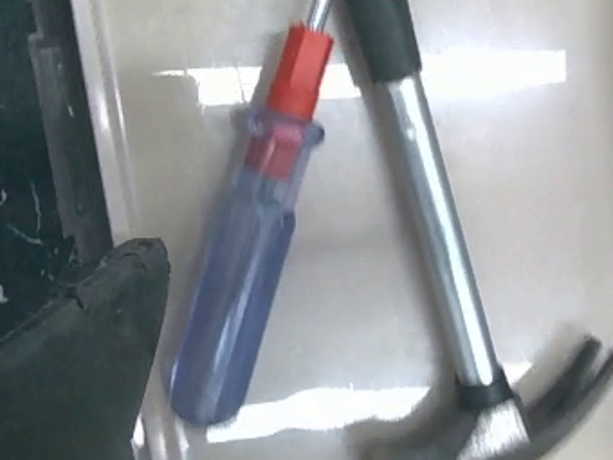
* **how much farther pixel (x=24, y=276) is than pixel (x=338, y=175):** 18 centimeters
* **pixel (x=570, y=83) camera depth:** 22 centimeters
* **measured distance pixel (x=24, y=276) to pixel (x=570, y=83):** 28 centimeters
* **3D dist pixel (x=338, y=175) to pixel (x=220, y=35):** 5 centimeters
* **depth at pixel (x=264, y=96):** 20 centimeters
* **pixel (x=448, y=381) depth (from camera):** 22 centimeters
